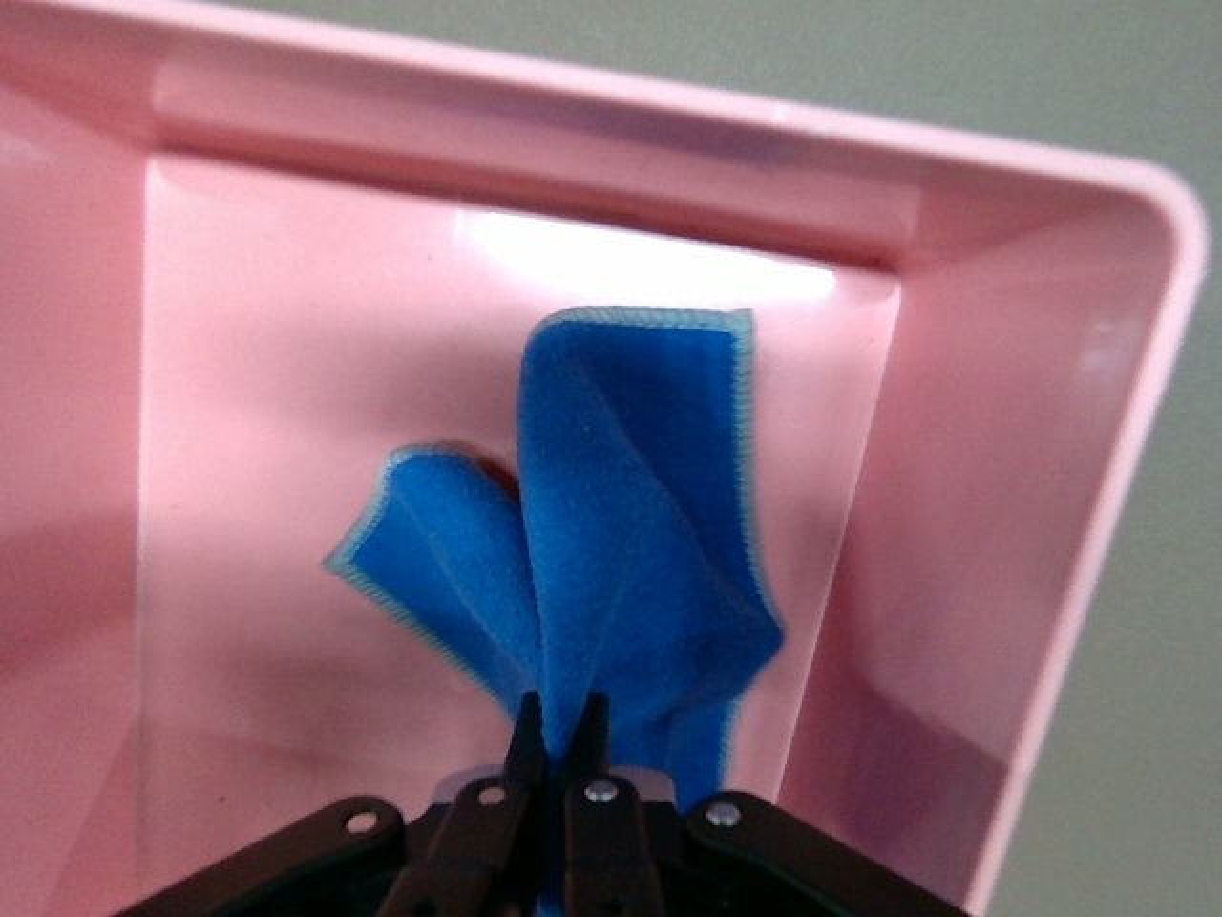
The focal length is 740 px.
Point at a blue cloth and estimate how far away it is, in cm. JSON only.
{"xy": [617, 583], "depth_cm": 17.4}
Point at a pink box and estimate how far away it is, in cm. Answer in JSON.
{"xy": [291, 243], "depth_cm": 21.5}
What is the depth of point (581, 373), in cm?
19.6
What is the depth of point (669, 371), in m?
0.20
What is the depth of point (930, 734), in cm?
16.6
